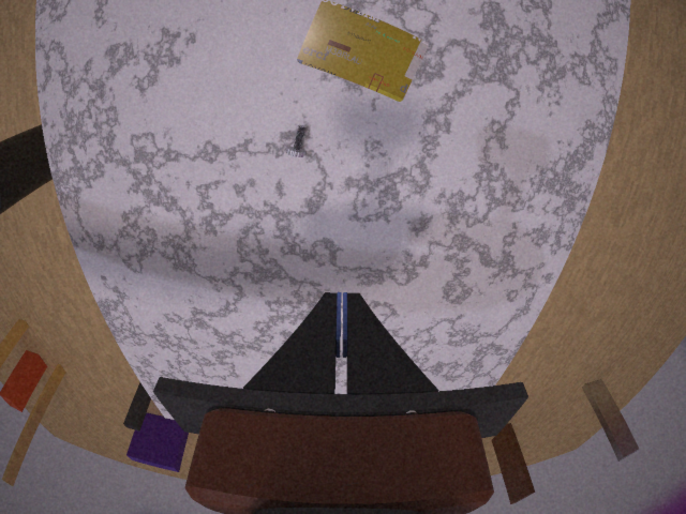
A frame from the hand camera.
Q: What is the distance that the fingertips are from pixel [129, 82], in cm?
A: 25.2 cm
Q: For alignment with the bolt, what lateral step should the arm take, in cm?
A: 3.5 cm to the left
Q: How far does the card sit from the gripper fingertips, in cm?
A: 18.6 cm
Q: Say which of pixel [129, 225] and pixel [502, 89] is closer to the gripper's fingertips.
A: pixel [502, 89]
